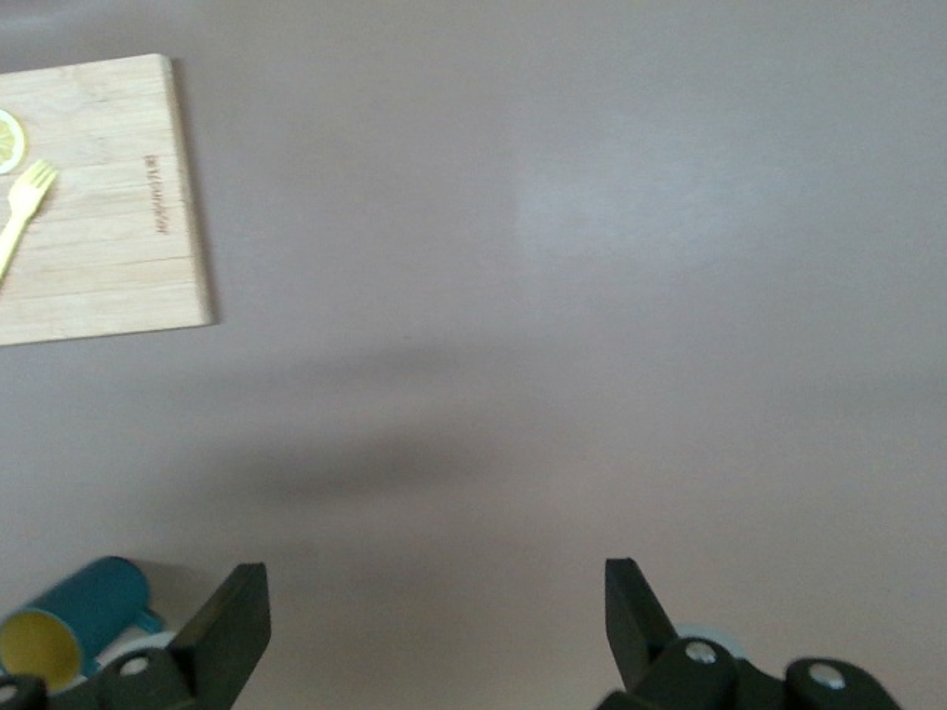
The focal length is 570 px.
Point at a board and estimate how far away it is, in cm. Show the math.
Position in the image: (107, 262)
Opposite edges: (76, 66), (106, 335)
Apparent size = √((106 - 76)² + (335 - 66)²) = 271 px
Physical size ≈ 23.9 cm
Distance = focal length · physical size / apparent size = 570 · 23.9 / 271 = 50.3 cm
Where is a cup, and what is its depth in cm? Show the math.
Position in the image: (54, 636)
Opposite edges: (51, 589), (96, 657)
Apparent size = √((96 - 51)² + (657 - 589)²) = 82 px
Physical size ≈ 7.5 cm
Distance = focal length · physical size / apparent size = 570 · 7.5 / 82 = 52.1 cm
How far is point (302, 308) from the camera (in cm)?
53.4
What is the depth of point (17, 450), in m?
0.579
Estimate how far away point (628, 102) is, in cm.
48.6
